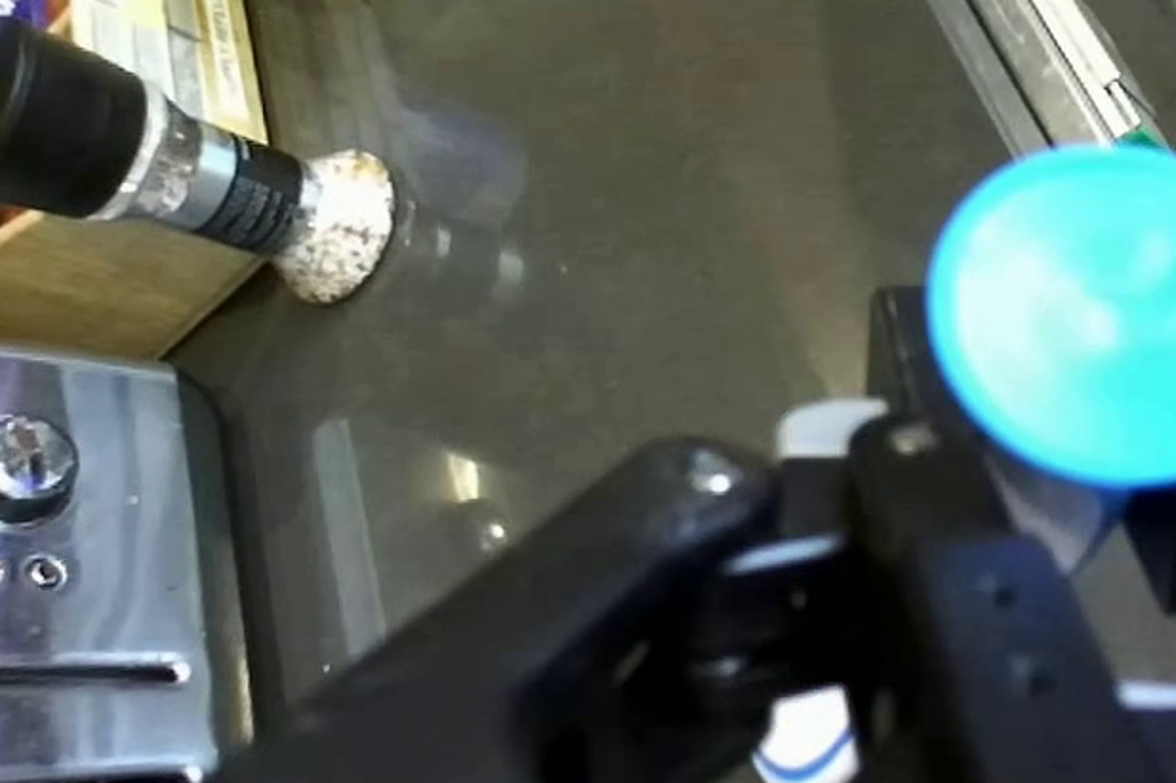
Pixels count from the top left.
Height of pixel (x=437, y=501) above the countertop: 0 mm.
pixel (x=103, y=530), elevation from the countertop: 67 mm.
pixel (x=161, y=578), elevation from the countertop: 48 mm.
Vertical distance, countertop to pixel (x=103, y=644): 70 mm.
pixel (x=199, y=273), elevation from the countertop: 22 mm.
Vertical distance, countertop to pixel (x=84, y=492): 73 mm.
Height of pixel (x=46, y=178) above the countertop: 122 mm.
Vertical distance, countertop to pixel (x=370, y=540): 0 mm.
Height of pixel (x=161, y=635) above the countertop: 50 mm.
